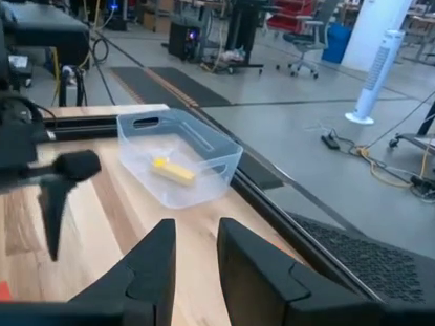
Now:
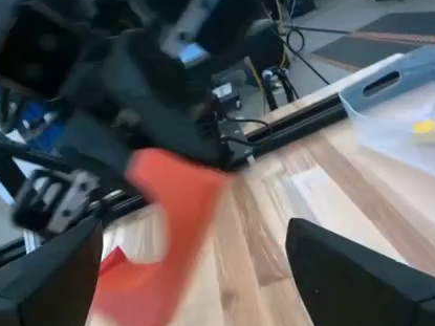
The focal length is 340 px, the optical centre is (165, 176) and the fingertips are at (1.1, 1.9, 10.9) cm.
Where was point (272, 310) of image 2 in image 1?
[11, 276]
